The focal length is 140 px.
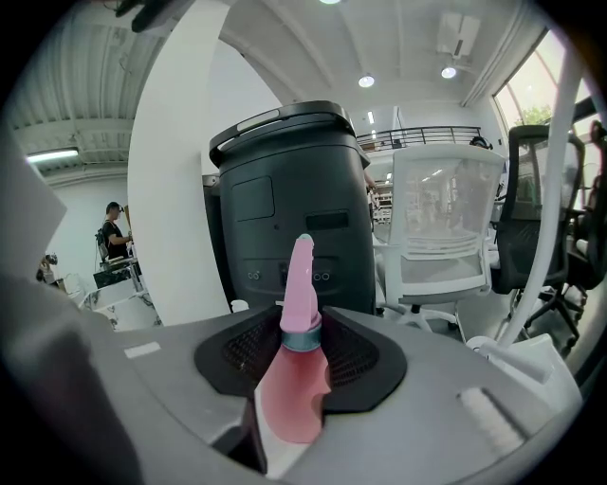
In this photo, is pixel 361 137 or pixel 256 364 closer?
pixel 256 364

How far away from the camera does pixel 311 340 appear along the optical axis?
0.084 m

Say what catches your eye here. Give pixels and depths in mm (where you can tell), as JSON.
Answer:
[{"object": "white chair", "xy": [437, 227], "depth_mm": 391}, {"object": "white pillar", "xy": [174, 199], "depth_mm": 335}, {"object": "tall black bin", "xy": [284, 208], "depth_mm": 399}, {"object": "bottle", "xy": [296, 379]}]

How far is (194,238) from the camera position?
1.298ft

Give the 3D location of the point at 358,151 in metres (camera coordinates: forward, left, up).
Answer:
(0.392, -0.165, 0.271)

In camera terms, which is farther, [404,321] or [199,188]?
[404,321]

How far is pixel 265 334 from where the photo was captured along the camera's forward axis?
0.077 m

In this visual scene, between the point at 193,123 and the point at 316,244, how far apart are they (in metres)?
0.599

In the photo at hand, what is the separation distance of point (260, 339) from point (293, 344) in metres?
0.025

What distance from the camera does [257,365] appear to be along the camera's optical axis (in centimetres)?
6.7

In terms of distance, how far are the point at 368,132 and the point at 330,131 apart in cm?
593.0

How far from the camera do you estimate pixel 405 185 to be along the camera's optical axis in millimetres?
365

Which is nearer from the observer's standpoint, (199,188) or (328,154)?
(328,154)

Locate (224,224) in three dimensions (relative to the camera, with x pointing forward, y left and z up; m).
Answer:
(0.487, 0.299, 0.047)

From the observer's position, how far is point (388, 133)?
4066 millimetres

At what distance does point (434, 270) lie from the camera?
0.414m

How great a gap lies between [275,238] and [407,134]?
5957mm

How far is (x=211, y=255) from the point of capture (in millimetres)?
449
